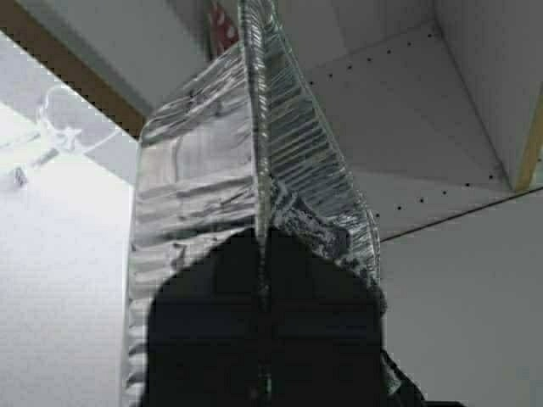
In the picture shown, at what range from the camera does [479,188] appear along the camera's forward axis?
715 millimetres

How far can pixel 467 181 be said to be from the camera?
2.374 feet

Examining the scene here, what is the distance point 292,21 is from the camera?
78.6 cm

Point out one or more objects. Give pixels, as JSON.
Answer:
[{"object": "cabinet", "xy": [407, 110]}, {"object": "tray", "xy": [280, 153]}]

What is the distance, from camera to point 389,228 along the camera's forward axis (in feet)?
2.42

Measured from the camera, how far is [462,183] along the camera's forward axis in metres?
0.72
